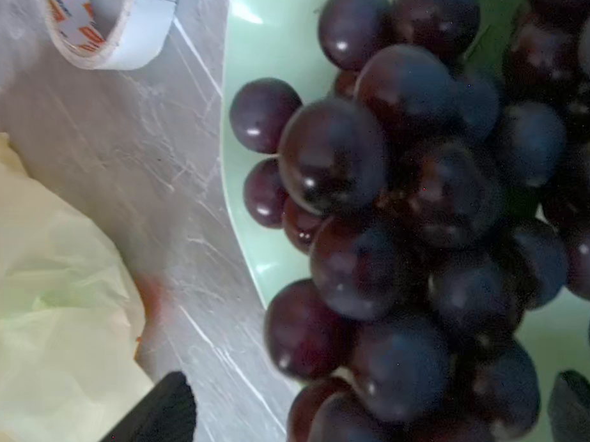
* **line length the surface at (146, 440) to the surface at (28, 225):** 18.1 centimeters
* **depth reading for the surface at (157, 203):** 27.9 centimeters
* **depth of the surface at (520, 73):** 8.8 centimeters
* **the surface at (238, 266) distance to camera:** 24.6 centimeters
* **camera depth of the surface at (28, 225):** 23.3 centimeters
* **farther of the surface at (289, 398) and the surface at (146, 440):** the surface at (289, 398)
